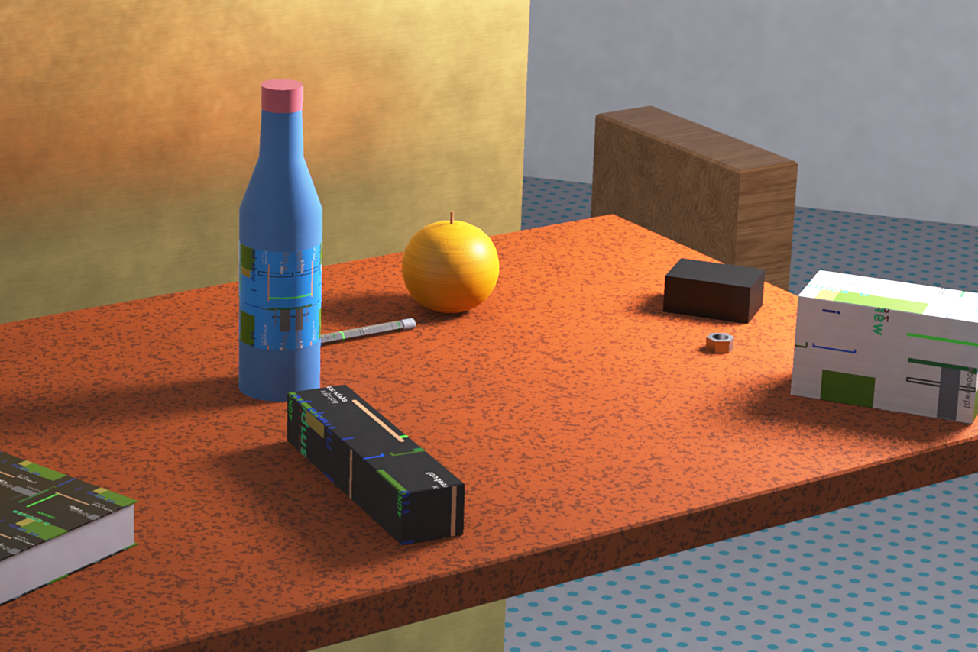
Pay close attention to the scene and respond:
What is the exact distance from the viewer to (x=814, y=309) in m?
2.02

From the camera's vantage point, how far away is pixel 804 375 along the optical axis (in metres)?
2.04

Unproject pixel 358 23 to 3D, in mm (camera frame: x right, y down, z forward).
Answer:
(-116, -269, 2434)

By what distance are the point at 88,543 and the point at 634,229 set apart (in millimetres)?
826

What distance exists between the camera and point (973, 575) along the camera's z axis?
349.5 centimetres

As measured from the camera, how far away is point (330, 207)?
2.48 metres

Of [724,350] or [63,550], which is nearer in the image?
[63,550]

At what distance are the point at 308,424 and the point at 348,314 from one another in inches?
12.03

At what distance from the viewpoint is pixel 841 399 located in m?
2.04

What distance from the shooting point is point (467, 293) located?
2167 millimetres

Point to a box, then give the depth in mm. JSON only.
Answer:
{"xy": [376, 464], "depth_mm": 1803}

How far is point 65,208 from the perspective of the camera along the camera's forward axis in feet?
7.62

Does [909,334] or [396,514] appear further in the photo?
[909,334]

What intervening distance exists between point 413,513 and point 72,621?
240 mm

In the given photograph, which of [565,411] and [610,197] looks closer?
[565,411]

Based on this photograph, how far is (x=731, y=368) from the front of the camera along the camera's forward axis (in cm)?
210.2

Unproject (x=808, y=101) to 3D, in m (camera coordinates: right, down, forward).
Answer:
(0.571, -0.401, 4.902)

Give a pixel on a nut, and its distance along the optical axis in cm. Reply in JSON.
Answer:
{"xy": [720, 343], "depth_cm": 212.8}

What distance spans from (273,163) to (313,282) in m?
0.09
